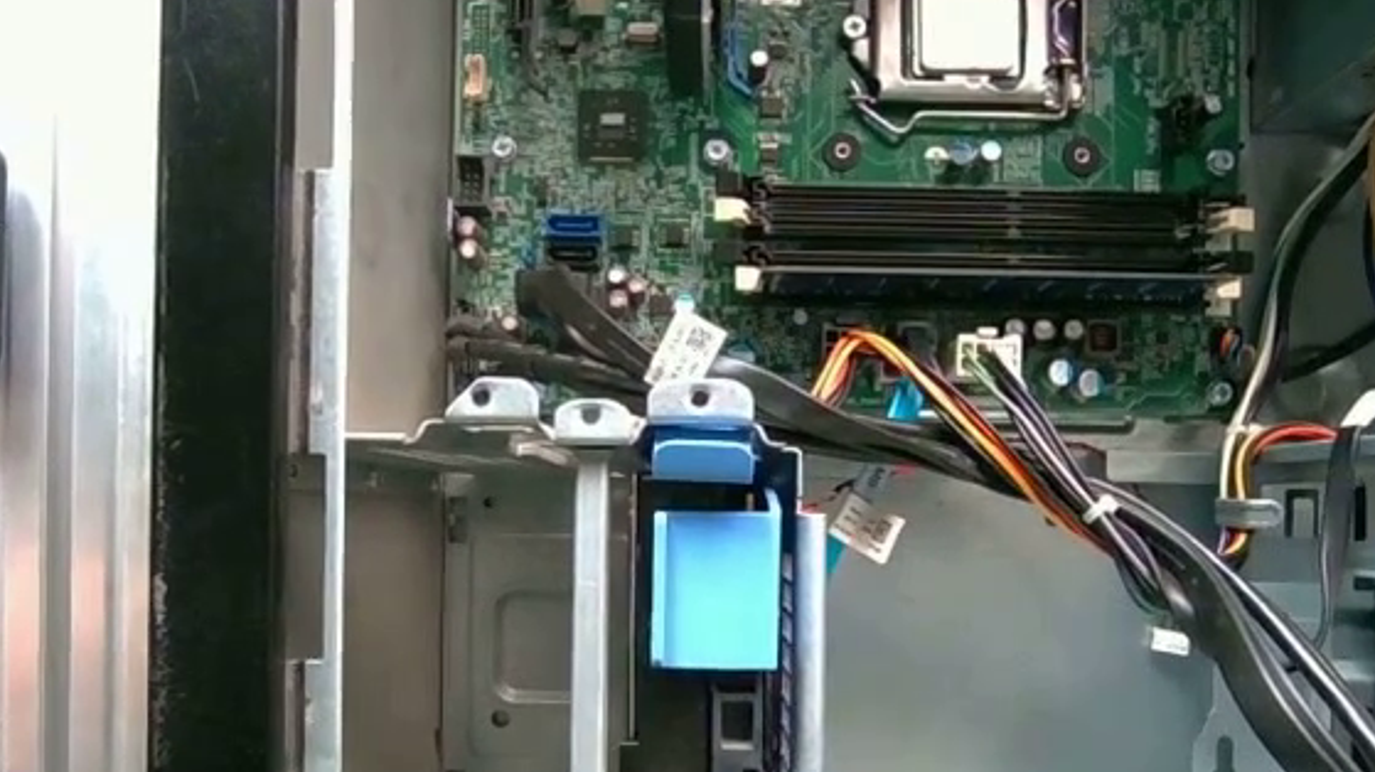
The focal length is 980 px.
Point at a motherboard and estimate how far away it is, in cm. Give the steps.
Position in the image: (940, 126)
Edges: (456, 164), (1238, 164)
Size in the image = 1238 - 456 = 782 px
True size ≈ 24.1 cm
Distance from the camera = focal length · true size / size in the image = 980 · 24.1 / 782 = 30.2 cm
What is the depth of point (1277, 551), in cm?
26.6
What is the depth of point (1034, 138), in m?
0.301
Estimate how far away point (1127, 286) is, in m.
0.279
